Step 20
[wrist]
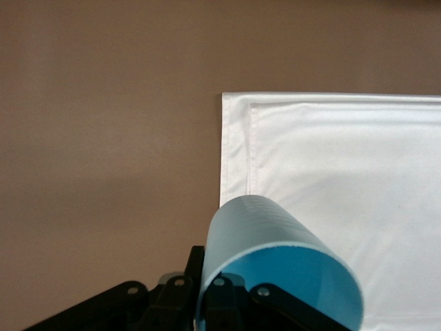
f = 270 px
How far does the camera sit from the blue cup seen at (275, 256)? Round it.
About 18 centimetres from the camera.
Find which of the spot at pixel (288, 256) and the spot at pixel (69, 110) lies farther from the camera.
The spot at pixel (69, 110) is the farther one.
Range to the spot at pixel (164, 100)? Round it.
41 centimetres from the camera.
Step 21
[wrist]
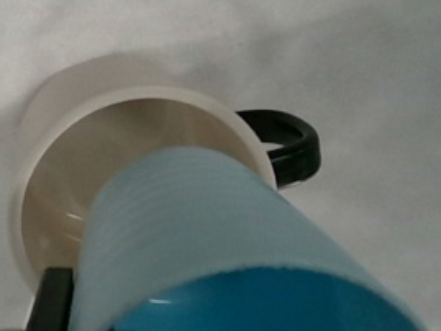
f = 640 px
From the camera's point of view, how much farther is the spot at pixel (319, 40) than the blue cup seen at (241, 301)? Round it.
Approximately 12 centimetres.
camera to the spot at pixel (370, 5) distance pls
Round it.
Looks like 32 centimetres.
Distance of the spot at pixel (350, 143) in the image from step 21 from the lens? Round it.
Approximately 34 centimetres.
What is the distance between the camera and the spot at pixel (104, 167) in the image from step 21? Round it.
Estimated at 29 centimetres.
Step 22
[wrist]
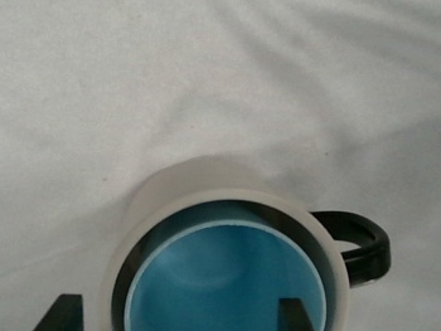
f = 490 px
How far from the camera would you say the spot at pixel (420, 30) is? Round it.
Maybe 26 centimetres.
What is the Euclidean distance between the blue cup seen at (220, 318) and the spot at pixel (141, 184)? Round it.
The distance is about 8 centimetres.
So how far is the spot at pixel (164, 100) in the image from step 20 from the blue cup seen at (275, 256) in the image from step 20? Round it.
31 centimetres or so.
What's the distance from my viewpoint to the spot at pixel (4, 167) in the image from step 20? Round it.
Approximately 42 centimetres.
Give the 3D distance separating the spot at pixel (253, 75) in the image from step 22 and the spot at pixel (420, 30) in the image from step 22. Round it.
The distance is about 9 centimetres.
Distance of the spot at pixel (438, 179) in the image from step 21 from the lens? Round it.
Its depth is about 36 centimetres.
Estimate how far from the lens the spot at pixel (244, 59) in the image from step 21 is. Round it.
Depth: 31 centimetres.
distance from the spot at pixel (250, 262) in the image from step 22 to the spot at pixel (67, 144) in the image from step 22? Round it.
I'd say 11 centimetres.
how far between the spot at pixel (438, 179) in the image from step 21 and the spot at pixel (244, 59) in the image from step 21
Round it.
Looks like 13 centimetres.
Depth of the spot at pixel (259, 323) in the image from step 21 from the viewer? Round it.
Close to 19 centimetres.
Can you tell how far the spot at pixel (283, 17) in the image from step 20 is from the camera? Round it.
Roughly 40 centimetres.
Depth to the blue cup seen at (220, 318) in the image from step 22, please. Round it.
Approximately 23 centimetres.
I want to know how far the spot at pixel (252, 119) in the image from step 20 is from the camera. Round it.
Estimated at 40 centimetres.
